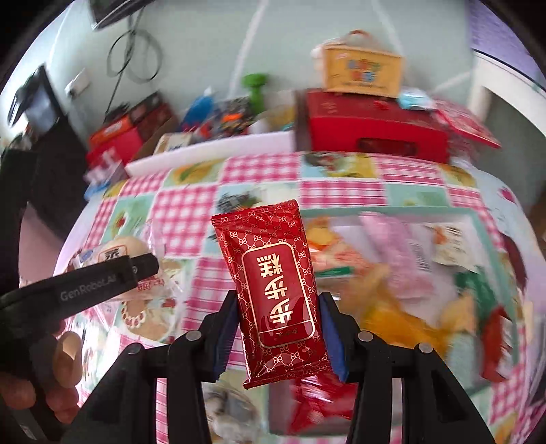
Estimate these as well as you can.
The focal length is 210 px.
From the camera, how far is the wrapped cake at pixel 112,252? Approximately 13.4 centimetres.
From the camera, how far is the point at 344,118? Approximately 34.9 centimetres.
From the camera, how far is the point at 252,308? Approximately 11.0 centimetres.
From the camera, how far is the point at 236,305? Approximately 11.0 centimetres.
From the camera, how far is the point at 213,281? Approximately 23.6 centimetres.
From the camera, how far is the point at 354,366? Approximately 6.5 centimetres.
